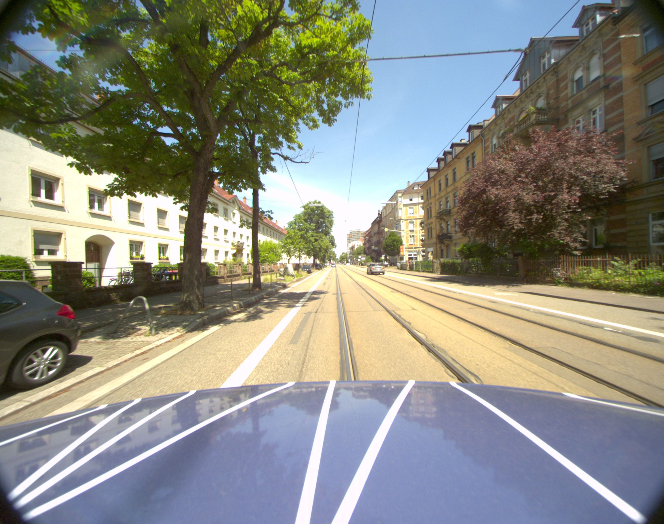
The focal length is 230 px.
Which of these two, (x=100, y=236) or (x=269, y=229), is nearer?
(x=100, y=236)

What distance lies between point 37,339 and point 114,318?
197 inches

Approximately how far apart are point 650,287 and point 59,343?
52.7 ft

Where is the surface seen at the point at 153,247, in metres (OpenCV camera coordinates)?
(-14.69, -1.45, 19.07)

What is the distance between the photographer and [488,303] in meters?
8.61

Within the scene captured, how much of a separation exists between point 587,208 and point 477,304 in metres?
12.1

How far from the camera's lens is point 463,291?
1220 centimetres

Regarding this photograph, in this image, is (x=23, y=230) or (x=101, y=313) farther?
(x=23, y=230)

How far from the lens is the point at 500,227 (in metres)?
13.9

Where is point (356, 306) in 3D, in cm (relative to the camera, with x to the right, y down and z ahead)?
(87, 158, 885)

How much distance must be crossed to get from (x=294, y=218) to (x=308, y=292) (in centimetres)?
2011

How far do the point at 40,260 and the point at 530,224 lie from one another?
2541 centimetres

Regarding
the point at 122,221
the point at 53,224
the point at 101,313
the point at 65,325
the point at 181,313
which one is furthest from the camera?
the point at 122,221

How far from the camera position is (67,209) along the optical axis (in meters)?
12.9

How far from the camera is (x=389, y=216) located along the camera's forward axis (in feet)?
241

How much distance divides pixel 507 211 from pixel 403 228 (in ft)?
169

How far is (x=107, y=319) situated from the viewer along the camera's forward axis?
704cm

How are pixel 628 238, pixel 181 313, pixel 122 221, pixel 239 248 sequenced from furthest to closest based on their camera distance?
pixel 239 248, pixel 122 221, pixel 628 238, pixel 181 313

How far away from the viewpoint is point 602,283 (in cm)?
993

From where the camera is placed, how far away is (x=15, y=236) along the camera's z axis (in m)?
10.8

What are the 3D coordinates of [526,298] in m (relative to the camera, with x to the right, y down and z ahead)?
(8.12, 1.42, 9.82)

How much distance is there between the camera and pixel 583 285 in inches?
413

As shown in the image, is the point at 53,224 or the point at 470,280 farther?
the point at 470,280
